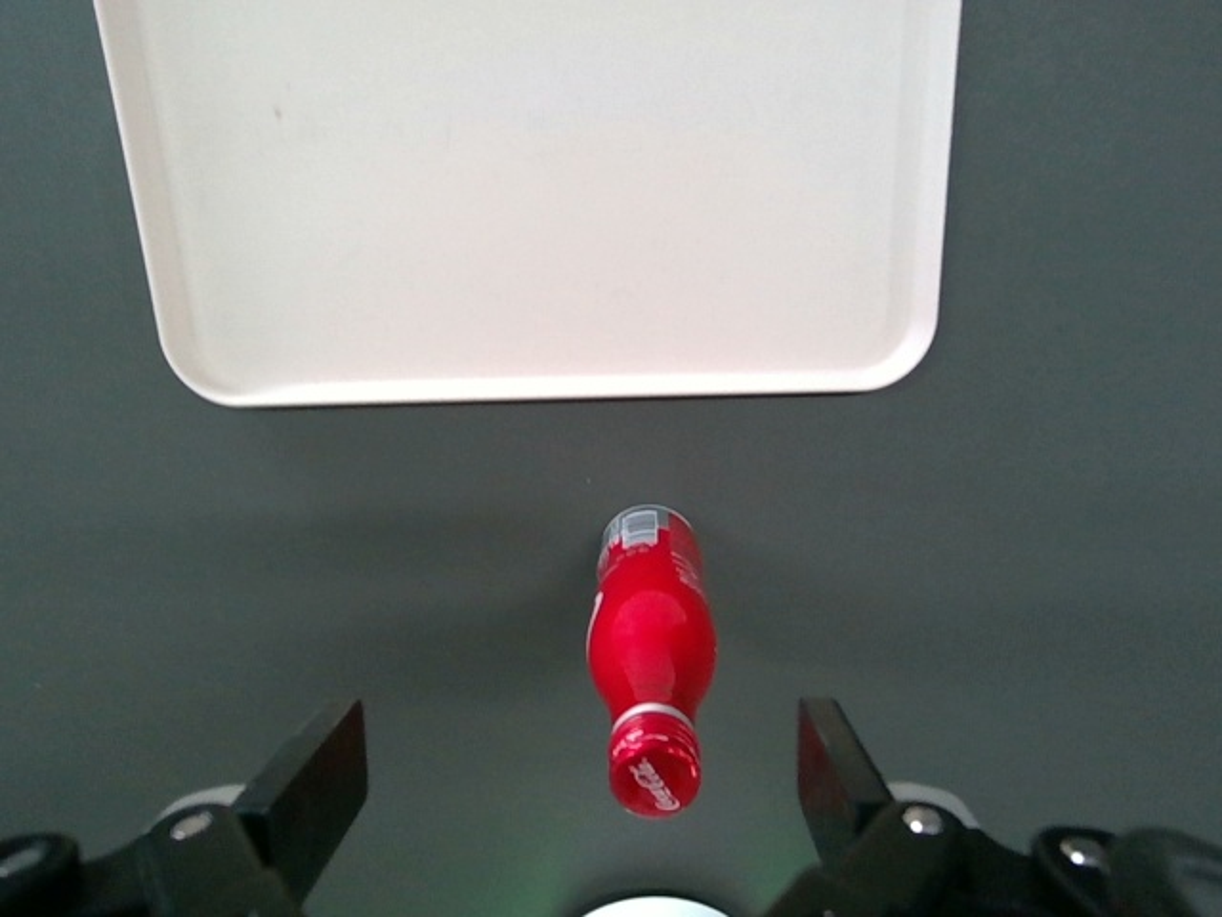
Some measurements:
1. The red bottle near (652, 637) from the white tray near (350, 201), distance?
25.1 cm.
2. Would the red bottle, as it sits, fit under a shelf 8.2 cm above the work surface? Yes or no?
No.
